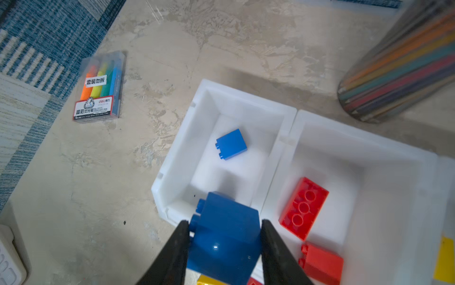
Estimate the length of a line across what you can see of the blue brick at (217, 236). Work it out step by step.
Physical span ≈ 3.9 cm
Edge pixels: (189, 225), (260, 253)
Span in the image = sqrt((260 - 189)^2 + (253 - 225)^2) = 76 px
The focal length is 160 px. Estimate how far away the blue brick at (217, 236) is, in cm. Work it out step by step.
Distance from the camera = focal length * physical span / span in the image = 160 * 3.9 / 76 = 8.2 cm
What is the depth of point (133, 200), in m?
0.273
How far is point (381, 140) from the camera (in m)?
0.151
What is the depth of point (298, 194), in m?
0.207
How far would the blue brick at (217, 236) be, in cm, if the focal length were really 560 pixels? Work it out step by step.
Distance from the camera = focal length * physical span / span in the image = 560 * 3.9 / 76 = 28.7 cm
